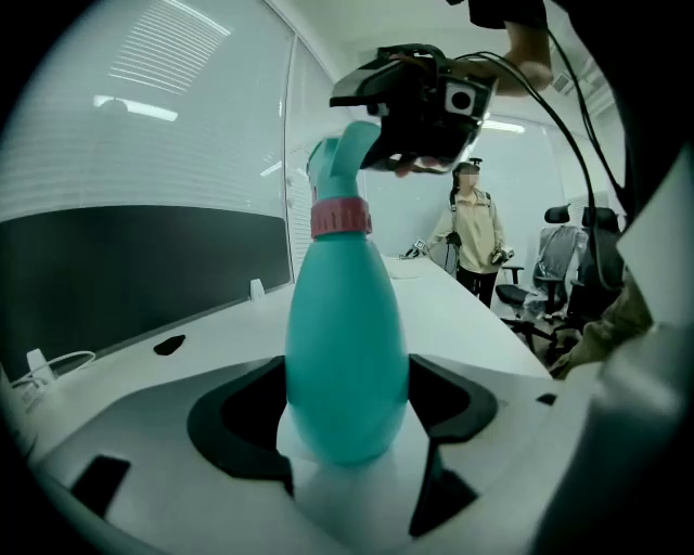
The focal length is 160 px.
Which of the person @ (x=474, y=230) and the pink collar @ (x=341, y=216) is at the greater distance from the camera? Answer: the person
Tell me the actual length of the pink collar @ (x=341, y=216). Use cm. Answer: 2.6cm
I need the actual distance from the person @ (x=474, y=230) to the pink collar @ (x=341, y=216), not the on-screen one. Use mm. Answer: 1449mm
